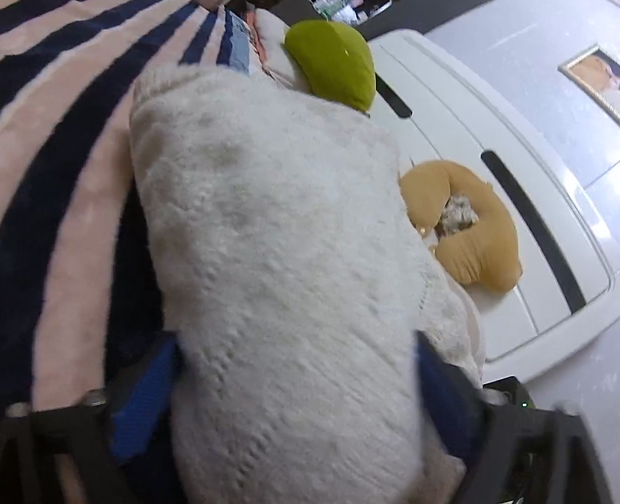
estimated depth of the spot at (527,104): 87.7 centimeters
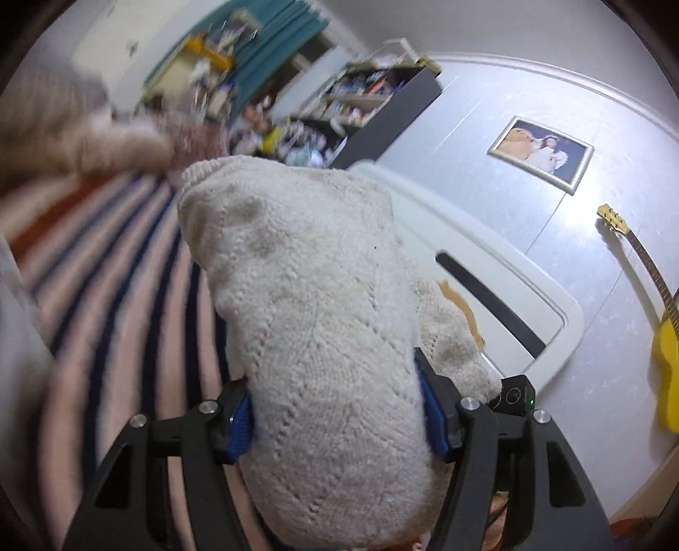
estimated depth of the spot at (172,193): 72.1 centimeters
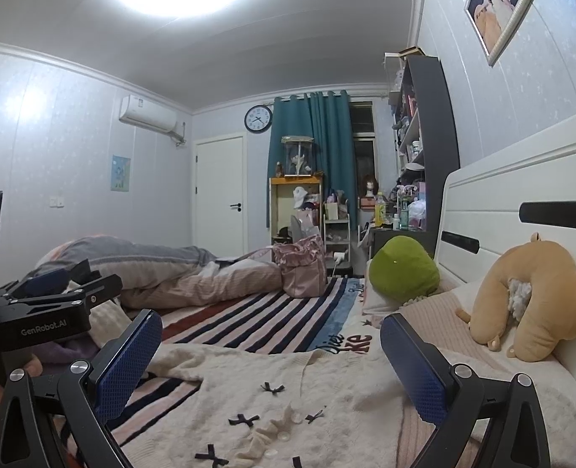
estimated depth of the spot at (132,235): 281.6 centimeters
